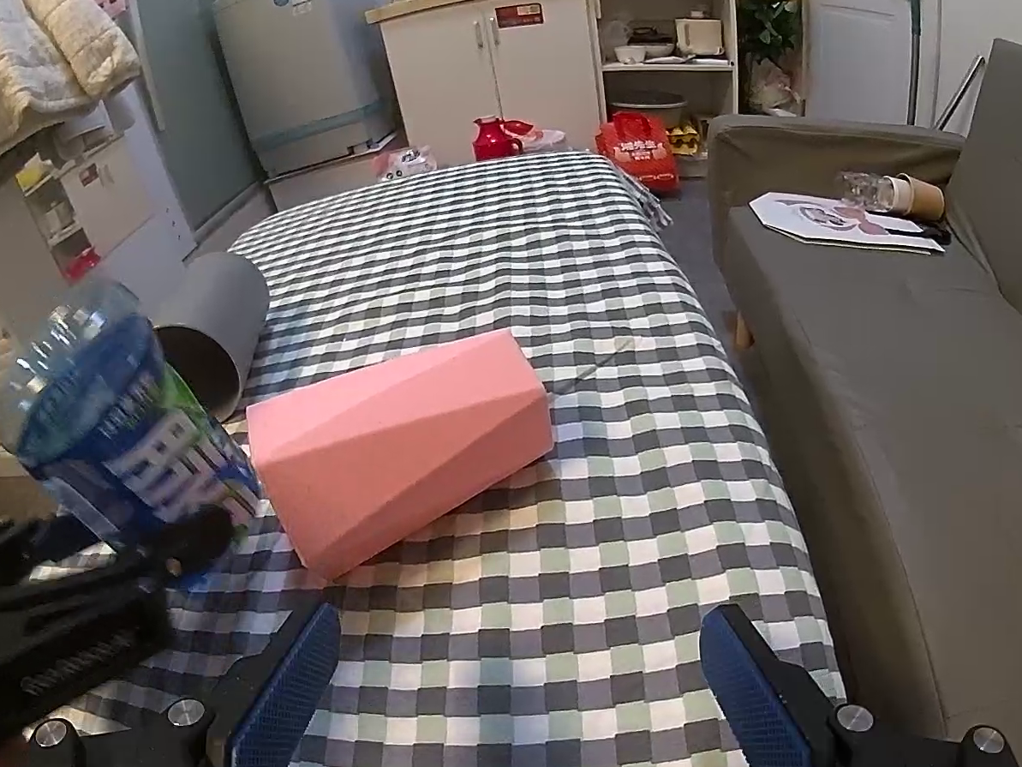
The range from the camera to the sofa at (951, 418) is 43 centimeters.
The Euclidean distance from the sofa to the bottle at (120, 436) measures 66 centimeters.
A grasp on the box requires a jaw opening of about 6 centimeters.
Of the pair the box and the desk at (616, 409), the one farther out is the desk.
Of the two, the tube and the bottle, the farther is the tube.
